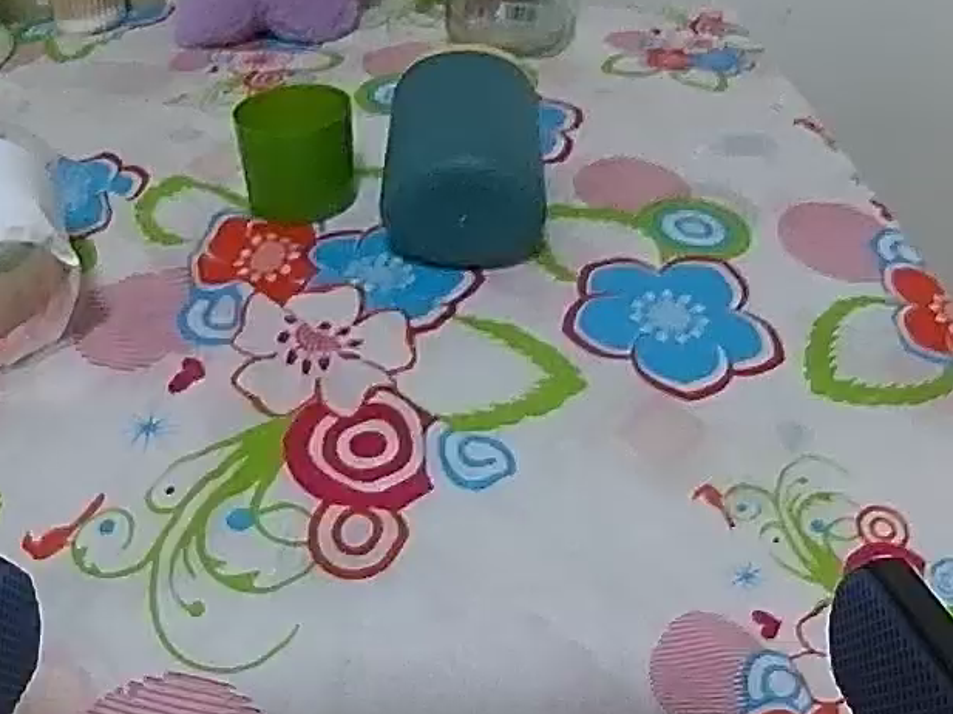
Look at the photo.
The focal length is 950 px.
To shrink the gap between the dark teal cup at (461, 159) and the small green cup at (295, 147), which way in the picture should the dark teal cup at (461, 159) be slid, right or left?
left
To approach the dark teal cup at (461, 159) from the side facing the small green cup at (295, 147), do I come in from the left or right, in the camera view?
left
